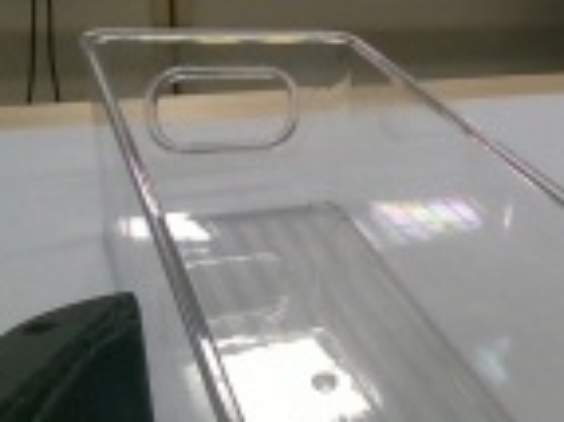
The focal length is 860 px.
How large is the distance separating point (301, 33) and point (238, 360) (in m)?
0.131

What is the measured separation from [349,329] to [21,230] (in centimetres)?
14.0

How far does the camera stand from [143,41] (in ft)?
1.048

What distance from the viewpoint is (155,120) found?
34.3 cm

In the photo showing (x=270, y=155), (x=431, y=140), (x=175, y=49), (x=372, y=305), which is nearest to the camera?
(x=431, y=140)

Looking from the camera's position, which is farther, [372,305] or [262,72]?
[262,72]

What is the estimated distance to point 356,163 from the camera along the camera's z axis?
34.4 cm

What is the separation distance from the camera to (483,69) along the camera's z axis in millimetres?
1922

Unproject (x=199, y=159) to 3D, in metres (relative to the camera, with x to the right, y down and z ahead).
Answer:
(-0.031, -0.020, 0.356)

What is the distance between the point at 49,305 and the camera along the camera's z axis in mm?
307

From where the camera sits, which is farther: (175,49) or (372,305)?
(175,49)

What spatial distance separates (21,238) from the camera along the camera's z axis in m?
0.350

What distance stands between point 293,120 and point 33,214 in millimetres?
110

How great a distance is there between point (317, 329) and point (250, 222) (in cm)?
7.9

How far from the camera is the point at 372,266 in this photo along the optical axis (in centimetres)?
32.4

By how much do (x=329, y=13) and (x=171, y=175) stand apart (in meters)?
1.425

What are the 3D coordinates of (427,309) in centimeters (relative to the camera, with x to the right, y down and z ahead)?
(5.0, 3.4, 29.1)

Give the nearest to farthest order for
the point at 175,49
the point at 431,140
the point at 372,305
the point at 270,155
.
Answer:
1. the point at 431,140
2. the point at 372,305
3. the point at 175,49
4. the point at 270,155

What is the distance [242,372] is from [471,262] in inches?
3.07

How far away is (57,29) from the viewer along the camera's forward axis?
152.5 cm

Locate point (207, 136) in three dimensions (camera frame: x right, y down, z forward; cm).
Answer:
(-2.8, -2.9, 35.7)

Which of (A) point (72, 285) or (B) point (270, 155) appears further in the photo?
(B) point (270, 155)

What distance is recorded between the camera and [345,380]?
0.864ft
